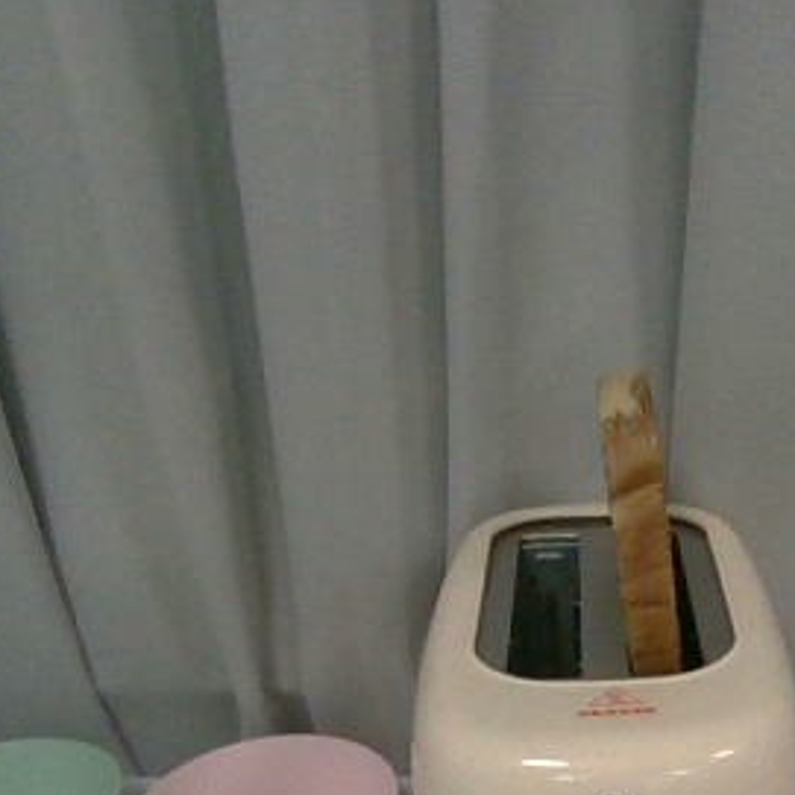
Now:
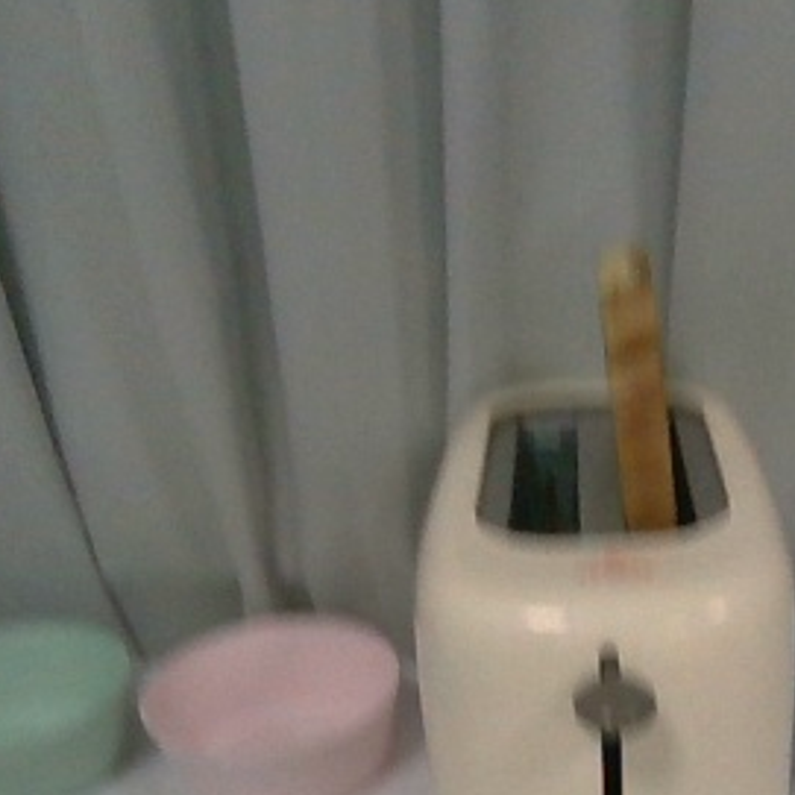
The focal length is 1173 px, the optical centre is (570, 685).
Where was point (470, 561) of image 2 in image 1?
[470, 699]
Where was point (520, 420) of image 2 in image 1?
[521, 537]
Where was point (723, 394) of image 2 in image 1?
[727, 516]
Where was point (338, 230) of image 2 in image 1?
[338, 352]
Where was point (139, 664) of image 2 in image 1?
[132, 782]
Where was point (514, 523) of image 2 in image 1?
[514, 654]
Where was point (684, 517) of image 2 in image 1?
[689, 653]
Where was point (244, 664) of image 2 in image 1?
[240, 781]
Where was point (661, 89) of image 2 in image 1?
[661, 214]
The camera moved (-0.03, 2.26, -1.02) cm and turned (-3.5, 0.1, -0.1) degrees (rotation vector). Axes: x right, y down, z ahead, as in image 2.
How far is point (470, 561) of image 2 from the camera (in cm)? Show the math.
Match in image 1: (470, 699)
Lens distortion: small
With the camera's turn undone = (470, 699) rotated by (3.5, -0.1, 0.1) degrees = (468, 627)
Disparity in y = 627 - 561 = 66 px
Pixels from centre = 627 - 685 = -58 px
Depth = (focal length * move down - pixels from centre * move ahead) / disparity = (1173 * 2.26 - (-58) * (-1.02)) / 66 = (2650.98 - 59.16) / 66 = 2591.82 / 66 = 39.3 cm
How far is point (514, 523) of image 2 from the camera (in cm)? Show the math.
Match in image 1: (514, 654)
Lens distortion: small
With the camera's turn undone = (514, 654) rotated by (3.5, -0.1, 0.1) degrees = (512, 582)
Disparity in y = 582 - 523 = 59 px
Pixels from centre = 582 - 685 = -103 px
Depth = (focal length * move down - pixels from centre * move ahead) / disparity = (1173 * 2.26 - (-103) * (-1.02)) / 59 = (2650.98 - 105.06) / 59 = 2545.92 / 59 = 43.2 cm
